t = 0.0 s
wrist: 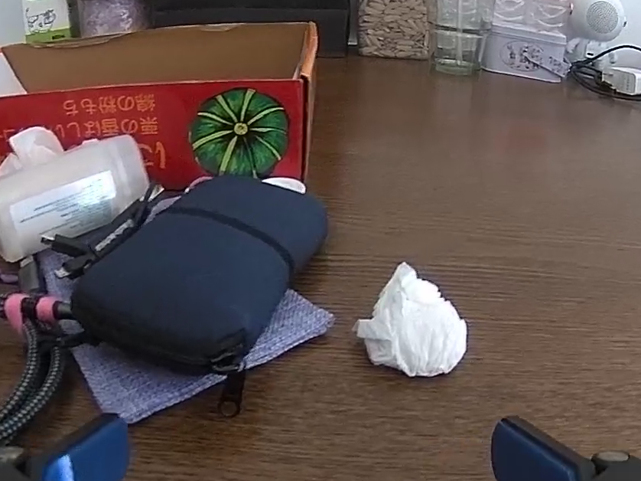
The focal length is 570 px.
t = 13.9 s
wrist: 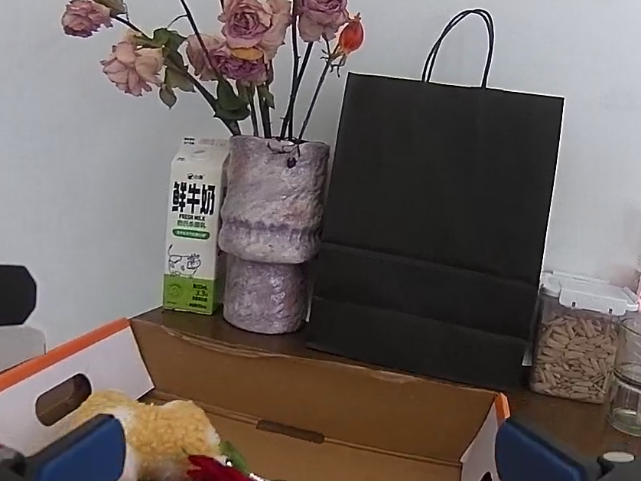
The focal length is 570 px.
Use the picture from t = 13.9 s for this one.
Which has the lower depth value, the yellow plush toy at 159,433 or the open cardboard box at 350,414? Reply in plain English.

I'd say the yellow plush toy.

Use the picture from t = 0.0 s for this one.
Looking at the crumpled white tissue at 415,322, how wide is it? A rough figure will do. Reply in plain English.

The crumpled white tissue at 415,322: about 4 centimeters.

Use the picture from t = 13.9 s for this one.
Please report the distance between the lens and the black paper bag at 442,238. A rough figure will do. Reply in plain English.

61 centimeters from the camera.

